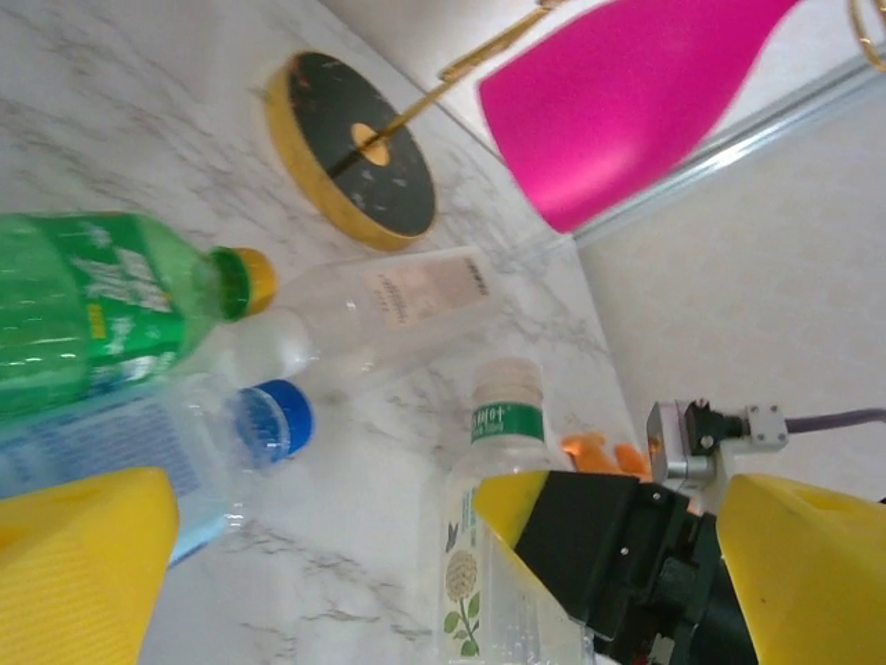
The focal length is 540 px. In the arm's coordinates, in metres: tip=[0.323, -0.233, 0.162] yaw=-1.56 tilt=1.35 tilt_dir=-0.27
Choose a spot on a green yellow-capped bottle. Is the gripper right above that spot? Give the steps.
Green yellow-capped bottle: pixel (97, 305)
Spot straight below the gripper: (73, 615)
Offset right in the image: about -0.047 m (measured in the arm's xy plane; from this camera angle, the point appears right of the landing spot)
Offset up in the image: about 0.065 m
Image right, in the arm's axes = (cos(yaw), sin(yaw)) = (cos(-1.56), sin(-1.56)) = (0.011, -1.000)
Image up, in the arm's axes = (-sin(yaw), cos(yaw)) = (1.000, 0.011)
Move = offset right * image right + offset up * image up = -0.047 * (0.011, -1.000) + 0.065 * (1.000, 0.011) = (0.064, 0.048) m
New position = tip + move = (0.323, -0.233) + (0.064, 0.048) = (0.387, -0.185) m
Length of the move = sqrt(0.064^2 + 0.048^2) = 0.080 m
Lined up (within 0.02 m)? 0.080 >= 0.02, so no
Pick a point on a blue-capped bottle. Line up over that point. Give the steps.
Blue-capped bottle: pixel (208, 444)
Spot straight below the gripper: (73, 615)
Offset right in the image: about -0.001 m
Offset up in the image: about 0.042 m
Image right, in the arm's axes = (cos(yaw), sin(yaw)) = (cos(-1.56), sin(-1.56)) = (0.011, -1.000)
Image up, in the arm's axes = (-sin(yaw), cos(yaw)) = (1.000, 0.011)
Move = offset right * image right + offset up * image up = -0.001 * (0.011, -1.000) + 0.042 * (1.000, 0.011) = (0.042, 0.001) m
New position = tip + move = (0.323, -0.233) + (0.042, 0.001) = (0.365, -0.232) m
Length of the move = sqrt(0.042^2 + 0.001^2) = 0.042 m
Lined up before moving (within 0.02 m)? 0.042 >= 0.02, so no
